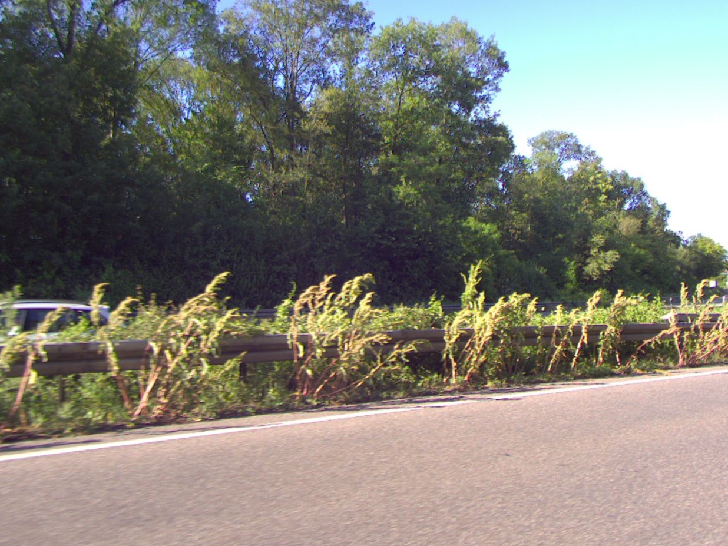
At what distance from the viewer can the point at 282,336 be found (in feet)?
22.6

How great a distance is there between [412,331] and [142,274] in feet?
73.1

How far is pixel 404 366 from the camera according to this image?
7.98m

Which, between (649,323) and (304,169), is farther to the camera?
(304,169)

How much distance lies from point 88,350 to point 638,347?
9848mm

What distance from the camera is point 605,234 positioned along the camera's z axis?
6232 cm

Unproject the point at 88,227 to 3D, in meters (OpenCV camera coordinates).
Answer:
(-13.57, -2.19, 27.68)

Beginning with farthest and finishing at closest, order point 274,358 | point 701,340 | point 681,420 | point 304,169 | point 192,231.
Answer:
1. point 304,169
2. point 192,231
3. point 701,340
4. point 274,358
5. point 681,420

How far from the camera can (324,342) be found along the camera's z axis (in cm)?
719

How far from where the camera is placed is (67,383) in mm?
6148

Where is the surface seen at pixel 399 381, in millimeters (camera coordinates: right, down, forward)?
(424, 1300, 7245)

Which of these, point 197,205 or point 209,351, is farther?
point 197,205

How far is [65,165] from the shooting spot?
24656 mm

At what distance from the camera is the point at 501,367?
851 cm

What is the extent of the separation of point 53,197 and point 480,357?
21.1 metres

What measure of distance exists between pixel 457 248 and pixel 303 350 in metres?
35.3

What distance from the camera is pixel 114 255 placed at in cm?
2612

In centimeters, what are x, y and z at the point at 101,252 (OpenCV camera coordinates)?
(-1197, -88, 2566)

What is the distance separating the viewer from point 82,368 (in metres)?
6.28

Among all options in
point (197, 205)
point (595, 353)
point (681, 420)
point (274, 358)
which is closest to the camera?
point (681, 420)

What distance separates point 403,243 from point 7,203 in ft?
79.4

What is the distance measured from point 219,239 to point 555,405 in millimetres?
25411

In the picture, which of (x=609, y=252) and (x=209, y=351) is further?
(x=609, y=252)
